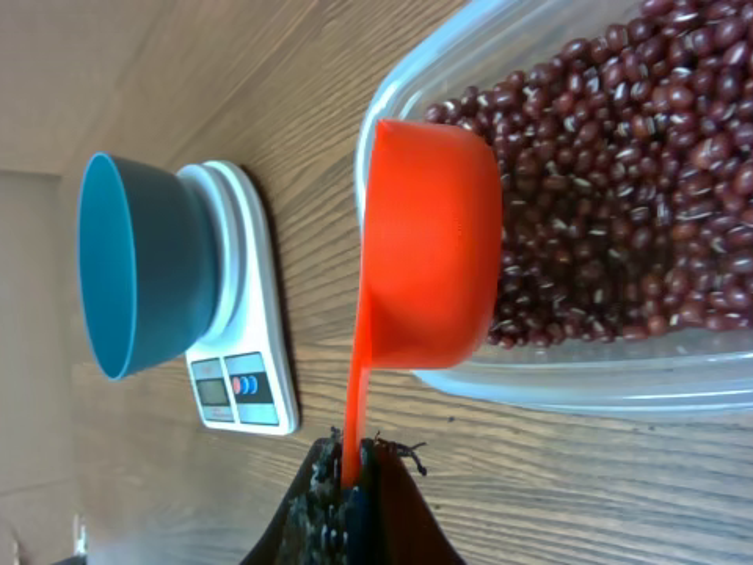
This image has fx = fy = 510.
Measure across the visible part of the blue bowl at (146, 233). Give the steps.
Physical span ~ 13.7 cm
Edge pixels: (141, 164), (155, 363)
Span in the image = sqrt((155 - 141)**2 + (363 - 164)**2) = 199 px
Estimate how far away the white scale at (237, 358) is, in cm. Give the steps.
Physical span ~ 21.2 cm
Edge pixels: (206, 162), (249, 432)
Span in the image = sqrt((249 - 206)**2 + (432 - 162)**2) = 273 px
Distance from the camera = focal length * physical span / span in the image = 510 * 21.2 / 273 = 39.6 cm
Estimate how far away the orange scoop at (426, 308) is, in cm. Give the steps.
Physical span ~ 2.9 cm
Edge pixels: (357, 302), (490, 315)
Span in the image = sqrt((490 - 357)**2 + (315 - 302)**2) = 134 px
Distance from the camera = focal length * physical span / span in the image = 510 * 2.9 / 134 = 11.0 cm
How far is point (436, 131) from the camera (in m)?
0.115
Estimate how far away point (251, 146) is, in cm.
40.6
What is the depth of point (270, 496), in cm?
40.8
